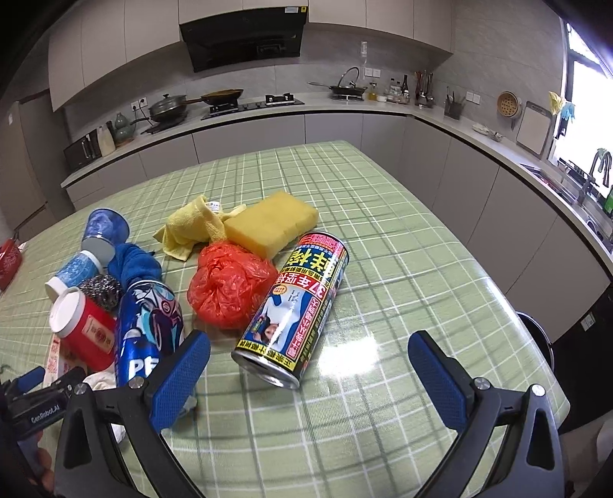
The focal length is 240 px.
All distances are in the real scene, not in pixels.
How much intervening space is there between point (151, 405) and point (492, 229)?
1555mm

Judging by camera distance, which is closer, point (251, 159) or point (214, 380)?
point (214, 380)

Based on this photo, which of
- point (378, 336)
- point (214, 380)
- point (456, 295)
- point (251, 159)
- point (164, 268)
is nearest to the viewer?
point (214, 380)

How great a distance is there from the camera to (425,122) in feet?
4.51

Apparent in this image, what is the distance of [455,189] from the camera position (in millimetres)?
1312

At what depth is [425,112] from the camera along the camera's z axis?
4.824 feet

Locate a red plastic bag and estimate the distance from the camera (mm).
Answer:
(229, 287), 179 mm

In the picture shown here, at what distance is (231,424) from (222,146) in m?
1.62

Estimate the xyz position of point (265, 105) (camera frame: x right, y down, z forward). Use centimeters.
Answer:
(-30.4, -111.8, 137.0)

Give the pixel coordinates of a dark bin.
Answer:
(536, 337)

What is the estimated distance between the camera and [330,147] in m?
0.53

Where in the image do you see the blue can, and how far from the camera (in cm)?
(149, 326), 13.8 cm

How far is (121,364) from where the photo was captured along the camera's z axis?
0.11m

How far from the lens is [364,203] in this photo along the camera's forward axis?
1.128 feet

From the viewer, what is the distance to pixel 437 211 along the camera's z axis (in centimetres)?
156.8

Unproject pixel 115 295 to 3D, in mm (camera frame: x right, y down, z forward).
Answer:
(-220, 36, 201)

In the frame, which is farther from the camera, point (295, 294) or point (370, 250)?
point (370, 250)

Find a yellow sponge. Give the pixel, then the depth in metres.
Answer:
(272, 222), 0.257 metres

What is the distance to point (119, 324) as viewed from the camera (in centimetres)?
13.8

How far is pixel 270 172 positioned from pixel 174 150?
53.34 inches

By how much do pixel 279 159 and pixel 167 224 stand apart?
0.30 m
